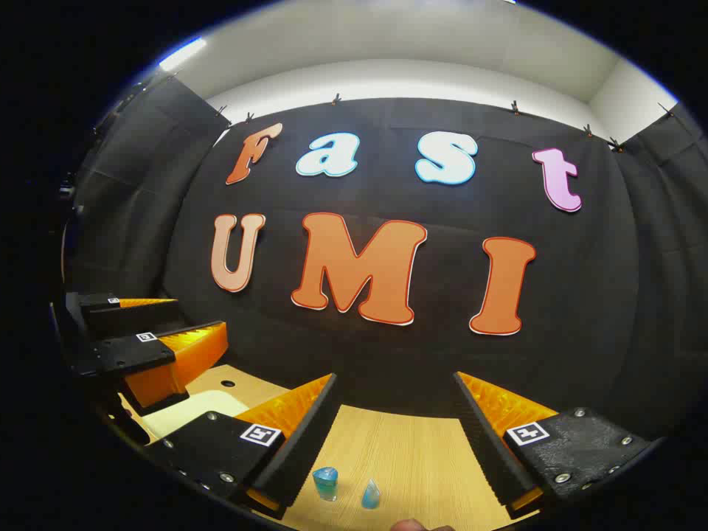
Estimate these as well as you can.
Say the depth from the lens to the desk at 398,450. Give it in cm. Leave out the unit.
45.1

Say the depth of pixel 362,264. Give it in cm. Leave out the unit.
63.0

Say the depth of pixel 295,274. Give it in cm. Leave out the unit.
70.0

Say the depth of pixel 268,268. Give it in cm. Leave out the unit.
72.9

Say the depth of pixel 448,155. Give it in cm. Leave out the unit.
60.7

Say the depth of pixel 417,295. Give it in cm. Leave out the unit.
59.1

